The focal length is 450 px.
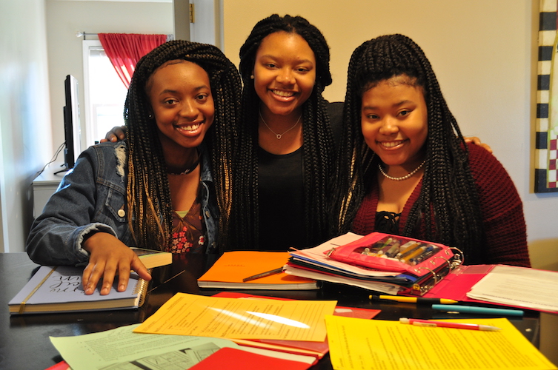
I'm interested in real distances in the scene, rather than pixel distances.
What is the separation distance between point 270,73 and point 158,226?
0.64m

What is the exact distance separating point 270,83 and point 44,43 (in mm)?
5416

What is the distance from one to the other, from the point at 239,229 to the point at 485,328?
3.42ft

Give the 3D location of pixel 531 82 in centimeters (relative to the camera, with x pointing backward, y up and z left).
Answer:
(-221, 51, -125)

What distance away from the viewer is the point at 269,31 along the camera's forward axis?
1.56 meters

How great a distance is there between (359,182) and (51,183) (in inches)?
126

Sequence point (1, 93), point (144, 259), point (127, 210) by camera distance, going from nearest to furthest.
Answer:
point (144, 259) < point (127, 210) < point (1, 93)

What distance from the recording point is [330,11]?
2.16 meters

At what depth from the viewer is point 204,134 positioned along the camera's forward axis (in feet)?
5.09

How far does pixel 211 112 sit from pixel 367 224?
644mm

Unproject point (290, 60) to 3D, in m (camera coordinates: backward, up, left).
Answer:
(-1.52, 0.42, -0.04)

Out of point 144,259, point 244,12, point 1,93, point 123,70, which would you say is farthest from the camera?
point 123,70

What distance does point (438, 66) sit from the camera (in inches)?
86.4

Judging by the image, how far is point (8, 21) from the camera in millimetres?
3424

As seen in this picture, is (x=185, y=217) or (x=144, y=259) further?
(x=185, y=217)

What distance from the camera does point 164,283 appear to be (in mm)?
1018

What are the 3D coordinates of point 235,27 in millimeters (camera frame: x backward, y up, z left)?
(-2104, 740, 205)

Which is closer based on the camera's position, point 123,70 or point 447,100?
point 447,100

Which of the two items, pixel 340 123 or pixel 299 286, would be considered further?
pixel 340 123

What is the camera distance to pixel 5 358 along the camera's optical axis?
2.23 ft

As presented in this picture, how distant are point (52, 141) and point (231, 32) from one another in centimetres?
489

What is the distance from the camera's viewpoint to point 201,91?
1500mm

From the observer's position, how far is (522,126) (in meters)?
2.24
